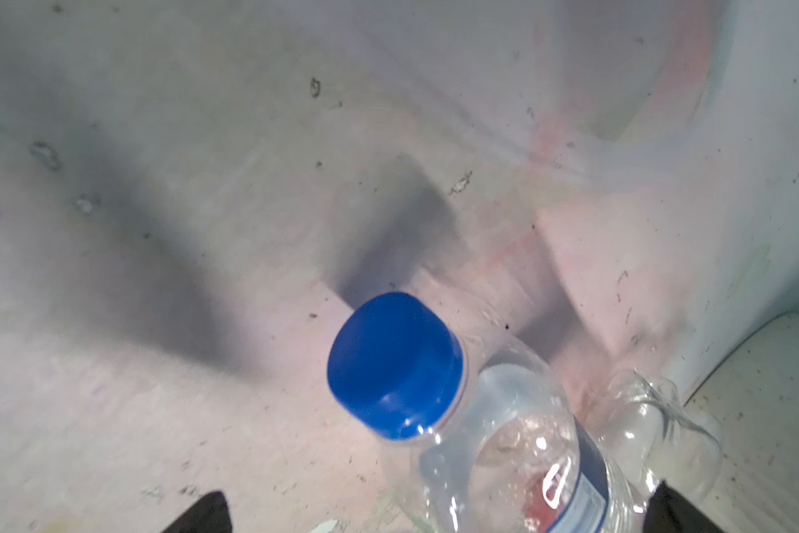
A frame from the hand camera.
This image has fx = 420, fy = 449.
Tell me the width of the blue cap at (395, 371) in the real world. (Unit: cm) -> 3.2 centimeters
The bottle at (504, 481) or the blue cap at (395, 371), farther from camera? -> the bottle
